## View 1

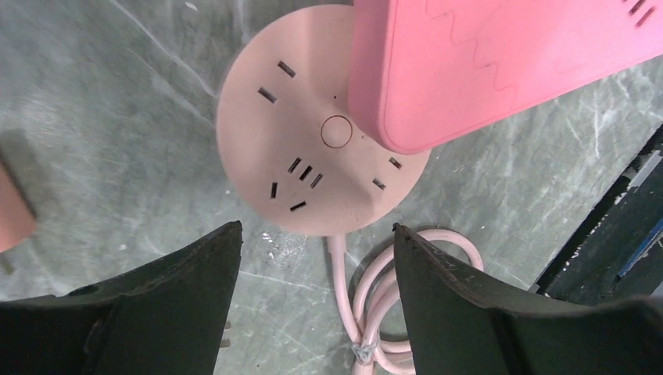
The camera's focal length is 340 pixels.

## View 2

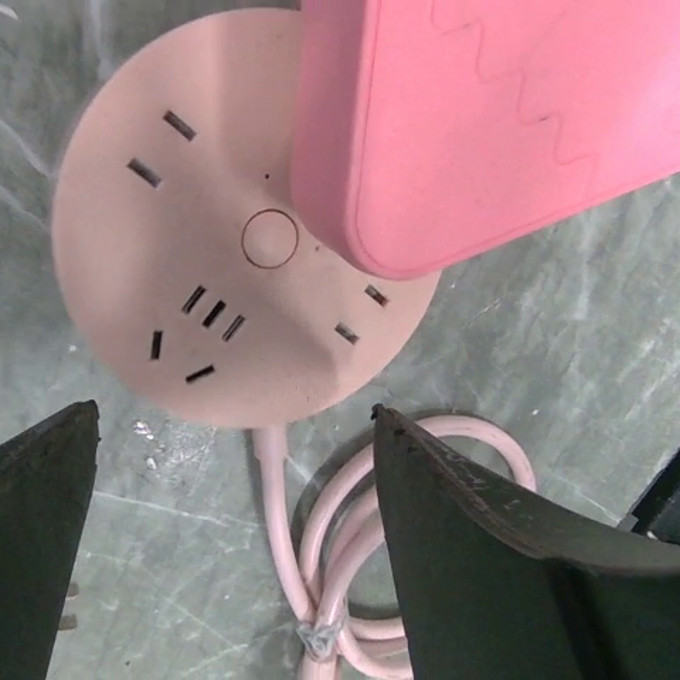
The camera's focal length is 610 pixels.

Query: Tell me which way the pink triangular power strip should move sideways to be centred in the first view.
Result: Left
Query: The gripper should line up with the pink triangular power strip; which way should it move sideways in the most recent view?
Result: Right
